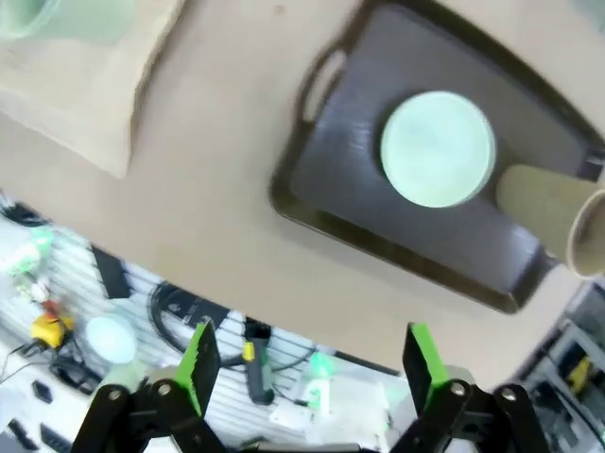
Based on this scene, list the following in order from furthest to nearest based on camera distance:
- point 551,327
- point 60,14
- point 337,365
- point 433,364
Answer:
point 337,365
point 551,327
point 60,14
point 433,364

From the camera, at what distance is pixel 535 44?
30.4 centimetres

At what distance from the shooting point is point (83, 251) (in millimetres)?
564

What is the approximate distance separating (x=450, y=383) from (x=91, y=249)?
0.647m

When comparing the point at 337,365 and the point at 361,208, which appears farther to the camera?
the point at 337,365

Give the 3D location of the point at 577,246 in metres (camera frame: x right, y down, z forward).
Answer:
(0.271, 0.012, 0.269)

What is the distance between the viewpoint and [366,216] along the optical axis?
38.6 centimetres

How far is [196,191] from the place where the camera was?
1.244ft

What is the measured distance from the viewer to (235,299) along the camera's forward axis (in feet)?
1.419

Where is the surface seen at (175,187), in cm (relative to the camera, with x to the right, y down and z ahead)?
(-15.3, -5.5, 37.8)

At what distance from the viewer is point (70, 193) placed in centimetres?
37.9

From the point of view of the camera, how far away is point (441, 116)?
30.2 cm

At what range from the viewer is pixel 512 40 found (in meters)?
0.305

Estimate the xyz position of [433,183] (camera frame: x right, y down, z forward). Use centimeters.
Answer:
(12.5, -5.1, 32.2)

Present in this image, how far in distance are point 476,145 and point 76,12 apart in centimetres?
47.9

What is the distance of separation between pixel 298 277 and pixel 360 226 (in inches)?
3.93

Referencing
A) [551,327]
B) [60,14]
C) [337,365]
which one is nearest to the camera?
[60,14]

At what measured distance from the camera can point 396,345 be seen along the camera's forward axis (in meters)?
0.462

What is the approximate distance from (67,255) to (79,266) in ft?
0.117

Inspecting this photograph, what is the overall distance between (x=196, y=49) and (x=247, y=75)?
2.62 inches

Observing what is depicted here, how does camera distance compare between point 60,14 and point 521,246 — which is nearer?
point 60,14

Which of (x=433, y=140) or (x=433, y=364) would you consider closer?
(x=433, y=364)

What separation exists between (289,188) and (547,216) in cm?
26.6
